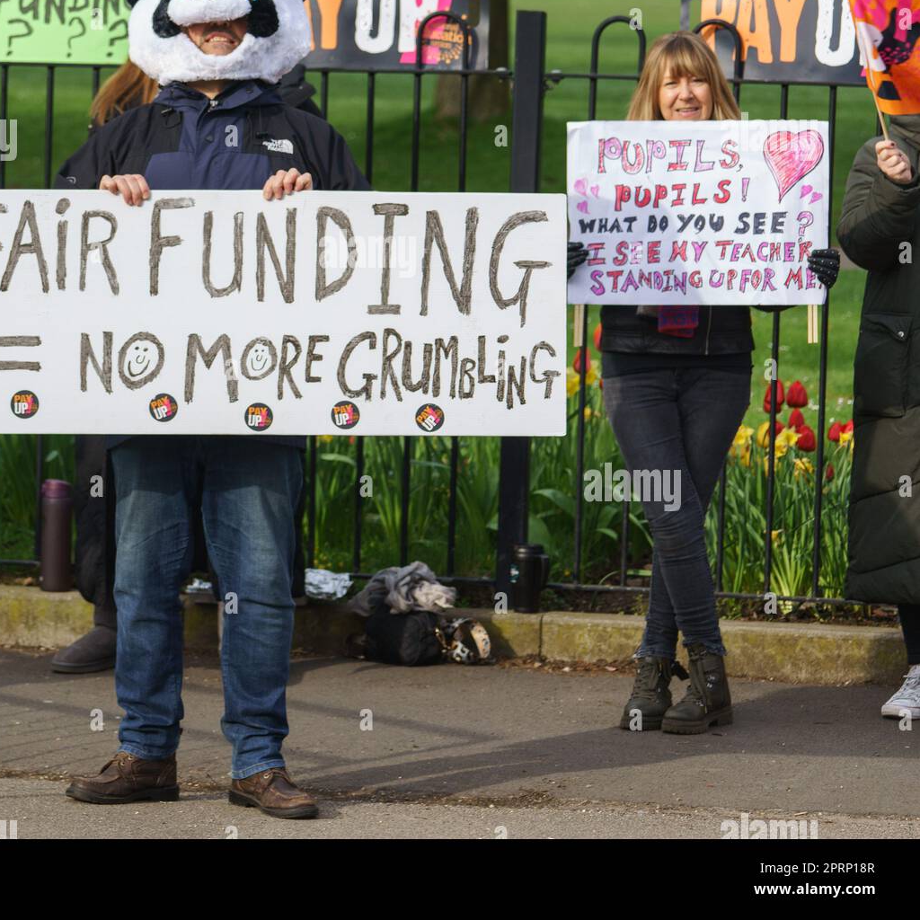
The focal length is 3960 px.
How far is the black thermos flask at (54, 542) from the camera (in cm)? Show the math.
Edge pixels: (56, 479), (54, 592)
True size ≈ 34.4 cm
Apparent size = √((56 - 54)² + (592 - 479)²) = 113 px
Distance = focal length × true size / apparent size = 3960 × 34.4 / 113 = 1205.5 cm
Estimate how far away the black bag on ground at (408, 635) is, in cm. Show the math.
Edge pixels: (364, 644), (442, 644)
True size ≈ 22.8 cm
Apparent size = 442 - 364 = 78 px
Distance = focal length × true size / apparent size = 3960 × 22.8 / 78 = 1157.5 cm
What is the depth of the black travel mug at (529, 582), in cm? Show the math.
Edge pixels: (529, 544), (529, 613)
True size ≈ 20.7 cm
Apparent size = 613 - 544 = 69 px
Distance = focal length × true size / apparent size = 3960 × 20.7 / 69 = 1188.0 cm
